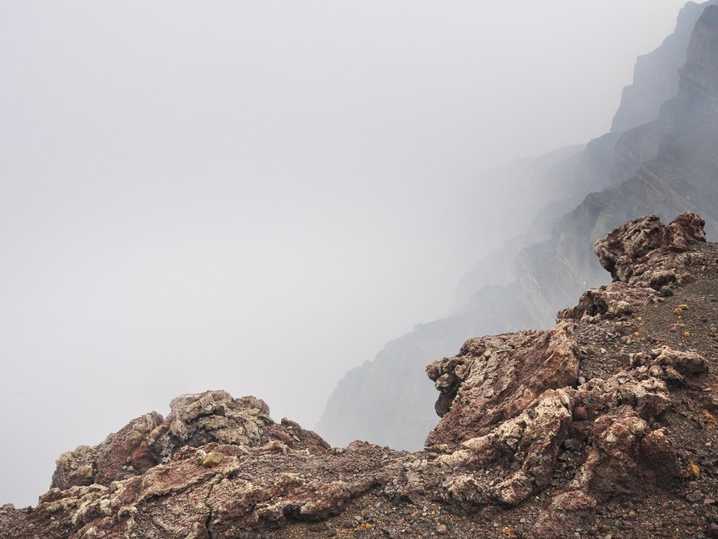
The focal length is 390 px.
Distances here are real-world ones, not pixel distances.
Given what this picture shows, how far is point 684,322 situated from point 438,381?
12926mm

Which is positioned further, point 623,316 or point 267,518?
point 623,316

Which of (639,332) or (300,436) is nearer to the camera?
(639,332)

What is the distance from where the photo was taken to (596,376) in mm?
17616

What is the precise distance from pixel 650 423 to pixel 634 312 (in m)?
9.21

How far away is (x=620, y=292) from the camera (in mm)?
23490

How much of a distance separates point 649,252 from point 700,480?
19576 millimetres

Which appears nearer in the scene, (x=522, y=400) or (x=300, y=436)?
(x=522, y=400)

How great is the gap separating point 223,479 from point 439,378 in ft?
45.3

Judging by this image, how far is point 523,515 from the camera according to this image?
1311cm

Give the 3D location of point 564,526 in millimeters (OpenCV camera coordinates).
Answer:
(6450, 8083, 12377)

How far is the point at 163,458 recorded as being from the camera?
73.7ft

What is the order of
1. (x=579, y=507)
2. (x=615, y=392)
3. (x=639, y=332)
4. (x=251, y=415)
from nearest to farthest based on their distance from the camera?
(x=579, y=507), (x=615, y=392), (x=639, y=332), (x=251, y=415)

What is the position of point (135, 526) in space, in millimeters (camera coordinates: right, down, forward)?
(-8736, 10027, 14736)

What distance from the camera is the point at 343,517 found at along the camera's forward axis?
14.7 m

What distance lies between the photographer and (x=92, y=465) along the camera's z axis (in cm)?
2240

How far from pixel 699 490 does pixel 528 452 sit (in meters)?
4.80

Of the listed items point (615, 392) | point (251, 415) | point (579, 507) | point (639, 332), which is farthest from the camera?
point (251, 415)

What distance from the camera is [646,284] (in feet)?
78.3

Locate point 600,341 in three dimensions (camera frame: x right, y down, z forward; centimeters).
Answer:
(1201, 362, 1974)

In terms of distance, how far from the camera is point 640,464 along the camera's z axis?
13.1 m

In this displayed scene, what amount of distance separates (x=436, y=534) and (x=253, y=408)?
16651 mm

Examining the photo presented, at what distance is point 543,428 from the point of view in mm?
14801
